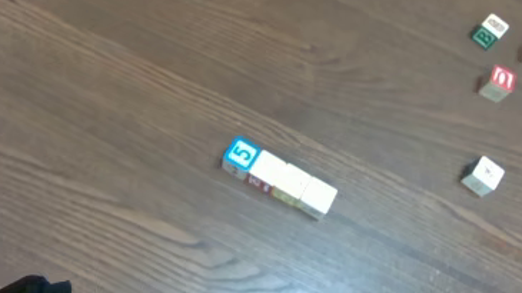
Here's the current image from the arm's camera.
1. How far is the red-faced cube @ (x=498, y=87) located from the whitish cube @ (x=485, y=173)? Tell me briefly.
Straight line: 12.8 centimetres.
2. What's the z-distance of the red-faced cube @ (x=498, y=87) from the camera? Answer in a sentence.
The depth is 58.8 centimetres.
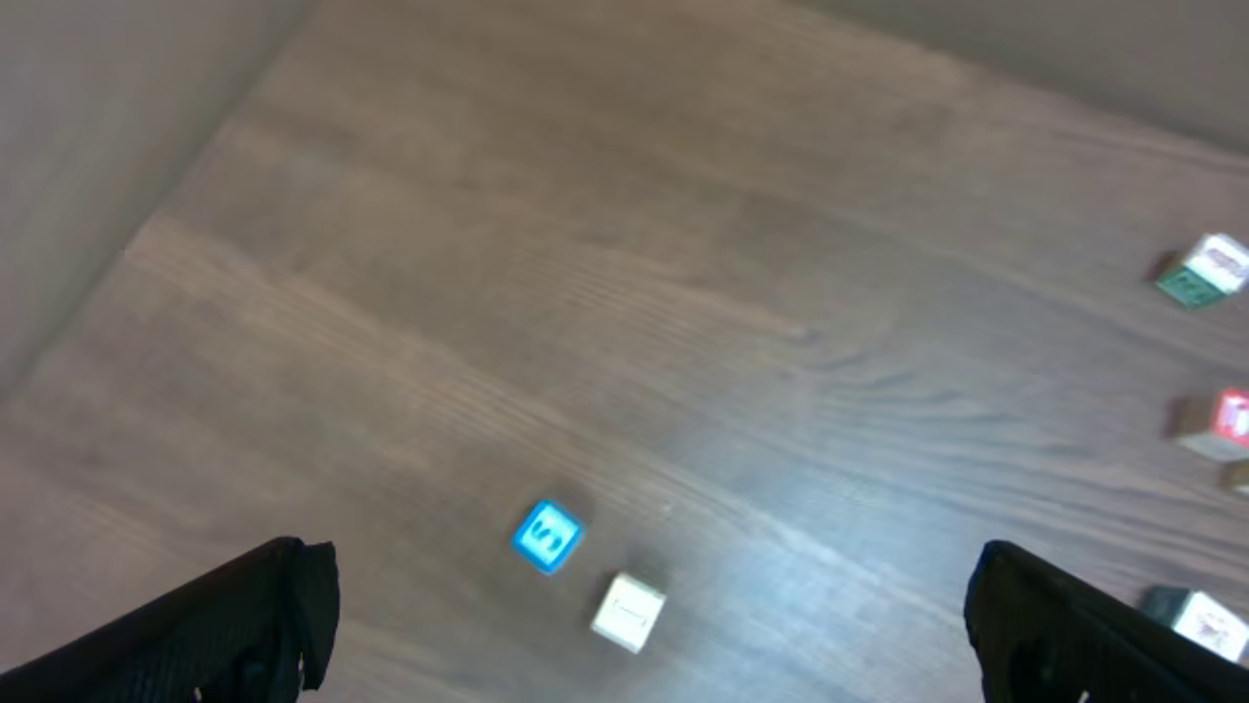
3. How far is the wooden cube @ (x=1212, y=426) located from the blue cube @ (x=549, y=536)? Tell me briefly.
Straight line: 39.0 centimetres.
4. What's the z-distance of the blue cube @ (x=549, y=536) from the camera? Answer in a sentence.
The depth is 35.7 centimetres.
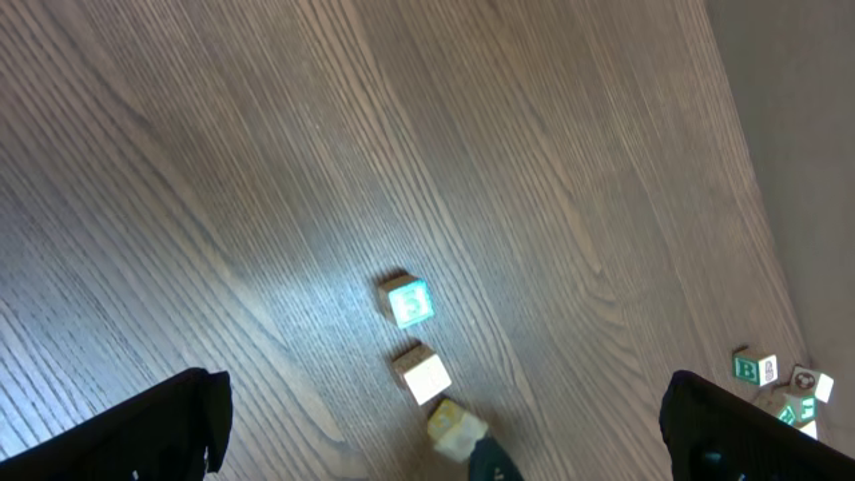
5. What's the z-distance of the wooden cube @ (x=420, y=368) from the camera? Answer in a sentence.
The depth is 32.7 centimetres.
